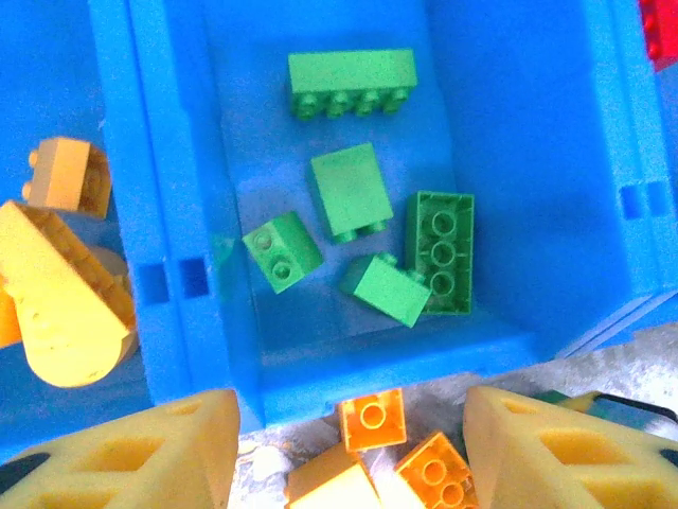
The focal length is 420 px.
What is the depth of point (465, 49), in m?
0.21
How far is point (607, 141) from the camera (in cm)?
13.8
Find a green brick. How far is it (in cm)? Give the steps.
Pixel: (335, 84)
Edge pixels: (292, 87), (417, 78)
Apparent size = √((417 - 292)² + (87 - 78)²) = 125 px
Real size ≈ 6.3 cm
Depth = focal length · real size / apparent size = 420 · 6.3 / 125 = 21.2 cm
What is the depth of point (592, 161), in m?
0.14
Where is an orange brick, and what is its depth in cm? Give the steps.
Pixel: (373, 419)
Edge pixels: (341, 427), (404, 415)
Apparent size = √((404 - 341)² + (427 - 415)²) = 64 px
Real size ≈ 3.3 cm
Depth = focal length · real size / apparent size = 420 · 3.3 / 64 = 21.7 cm
